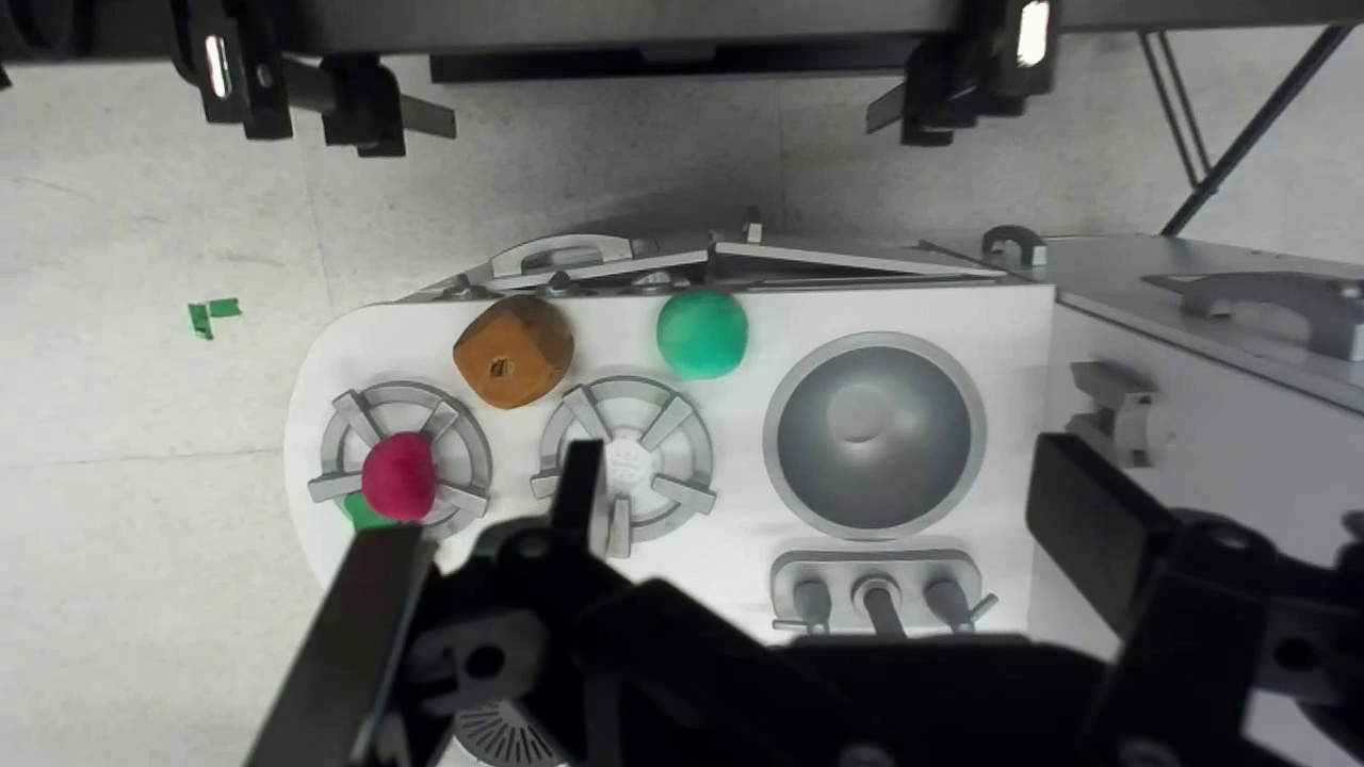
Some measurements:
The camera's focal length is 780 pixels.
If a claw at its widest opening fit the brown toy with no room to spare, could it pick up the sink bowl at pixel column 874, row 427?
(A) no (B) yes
(A)
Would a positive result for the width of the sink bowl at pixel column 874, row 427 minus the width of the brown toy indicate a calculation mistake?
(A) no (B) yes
(A)
